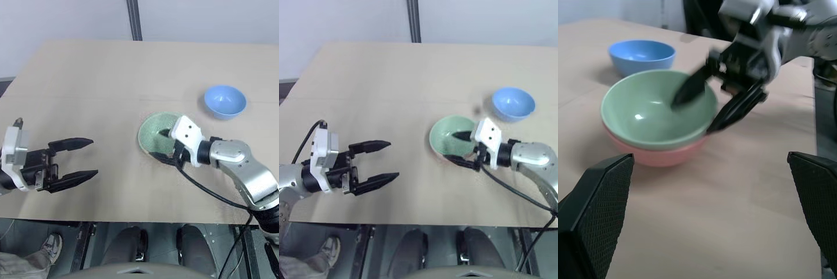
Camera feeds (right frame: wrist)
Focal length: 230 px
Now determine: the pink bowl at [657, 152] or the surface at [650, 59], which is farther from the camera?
It's the surface at [650, 59].
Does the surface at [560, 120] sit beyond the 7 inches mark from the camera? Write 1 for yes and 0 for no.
1
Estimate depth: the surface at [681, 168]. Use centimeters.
Roughly 27.6 centimeters.
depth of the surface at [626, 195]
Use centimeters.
9.0 centimeters.
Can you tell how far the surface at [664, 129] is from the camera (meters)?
Its depth is about 0.301 meters.
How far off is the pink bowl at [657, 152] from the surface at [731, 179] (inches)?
Roughly 3.9 inches in a straight line.
